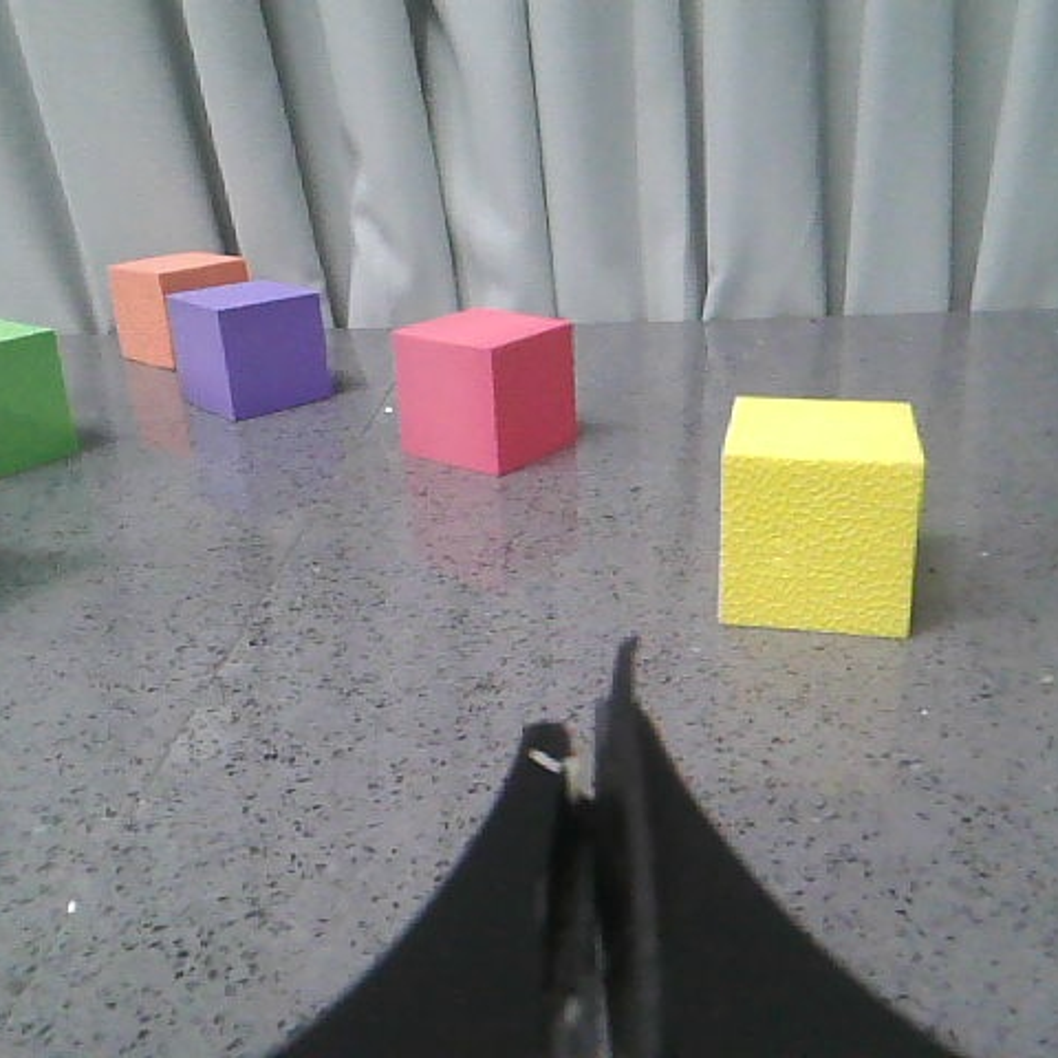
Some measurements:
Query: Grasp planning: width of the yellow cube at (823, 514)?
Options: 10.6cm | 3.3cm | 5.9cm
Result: 5.9cm
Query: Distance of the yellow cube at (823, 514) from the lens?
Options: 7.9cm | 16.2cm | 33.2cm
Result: 33.2cm
